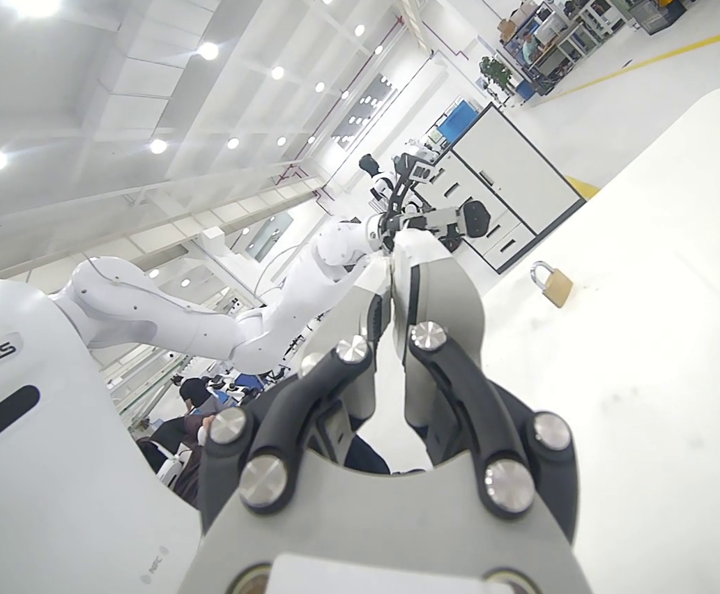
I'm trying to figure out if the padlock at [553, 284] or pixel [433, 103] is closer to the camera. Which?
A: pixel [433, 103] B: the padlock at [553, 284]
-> B
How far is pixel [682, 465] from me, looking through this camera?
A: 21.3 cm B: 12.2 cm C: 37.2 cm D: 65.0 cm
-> A
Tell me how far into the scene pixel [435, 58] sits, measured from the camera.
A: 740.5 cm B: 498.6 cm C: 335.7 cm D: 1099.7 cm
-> B
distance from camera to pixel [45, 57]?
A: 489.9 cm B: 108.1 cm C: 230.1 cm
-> C
